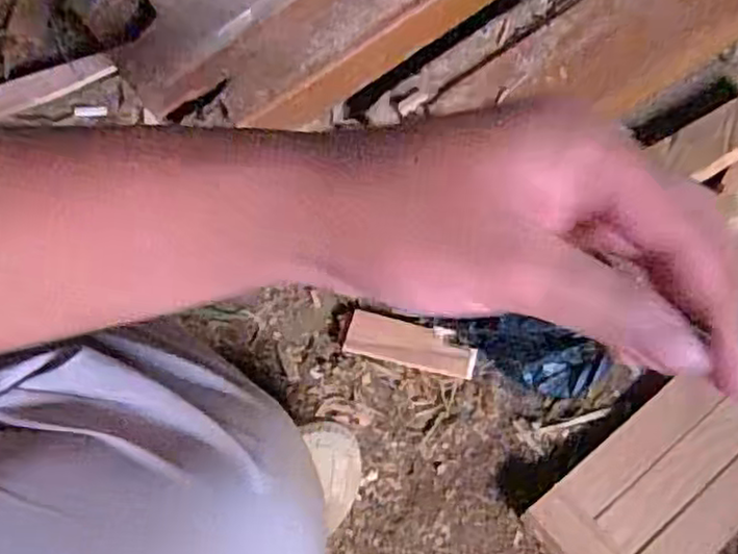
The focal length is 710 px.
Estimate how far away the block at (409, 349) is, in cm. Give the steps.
Edges: (345, 329), (477, 363)
Real size ≈ 11.5 cm
Apparent size = √((477 − 345)² + (363 − 329)²) = 136 px
Distance = focal length × real size / apparent size = 710 × 11.5 / 136 = 60.0 cm
